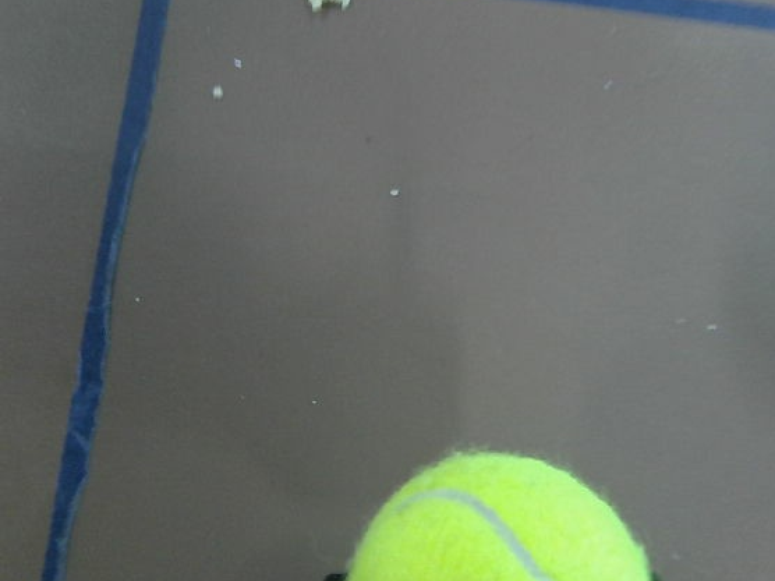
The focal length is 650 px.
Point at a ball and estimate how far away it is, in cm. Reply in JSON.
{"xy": [484, 517], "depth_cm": 13.6}
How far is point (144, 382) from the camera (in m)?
0.229
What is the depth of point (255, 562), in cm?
22.4
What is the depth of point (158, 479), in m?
0.225
